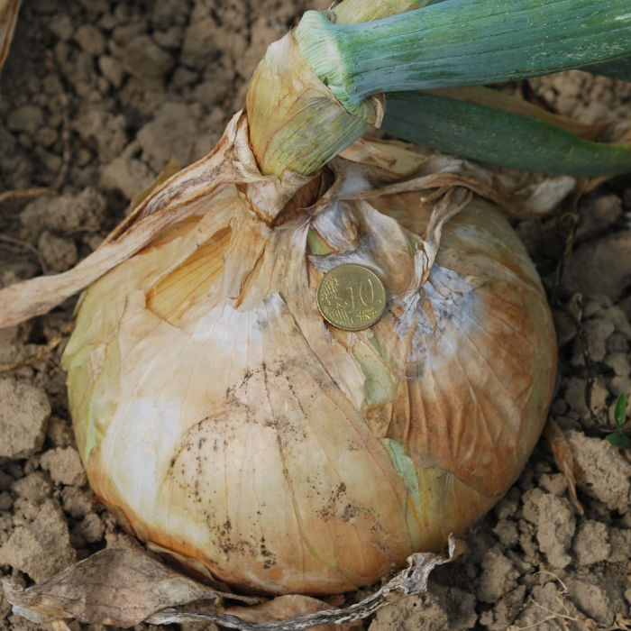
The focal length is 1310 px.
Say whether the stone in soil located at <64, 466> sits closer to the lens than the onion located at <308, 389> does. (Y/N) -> N
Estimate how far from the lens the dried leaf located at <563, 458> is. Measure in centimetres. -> around 41.7 centimetres
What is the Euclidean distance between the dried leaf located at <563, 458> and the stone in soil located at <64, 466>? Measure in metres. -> around 0.160 metres
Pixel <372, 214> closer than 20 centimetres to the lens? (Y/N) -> N
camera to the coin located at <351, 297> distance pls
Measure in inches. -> around 14.5 inches
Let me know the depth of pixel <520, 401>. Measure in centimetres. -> around 38.8 centimetres
